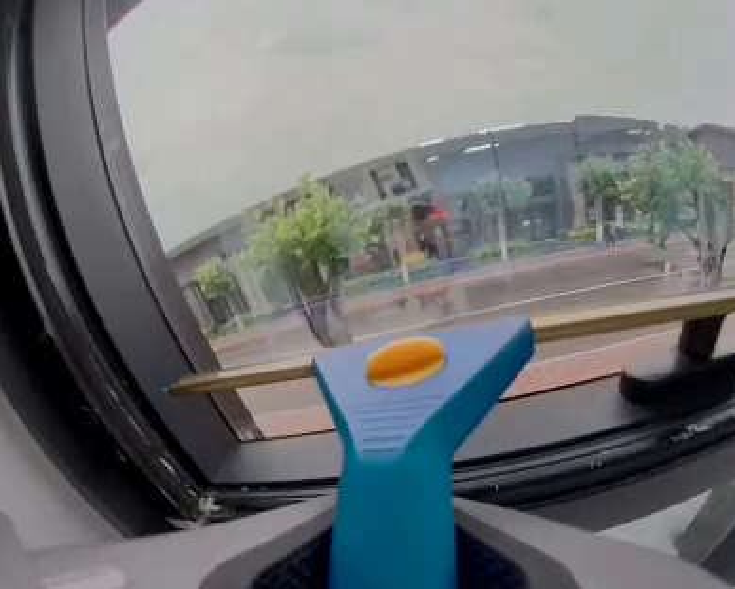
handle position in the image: [394, 525]
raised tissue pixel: not in view
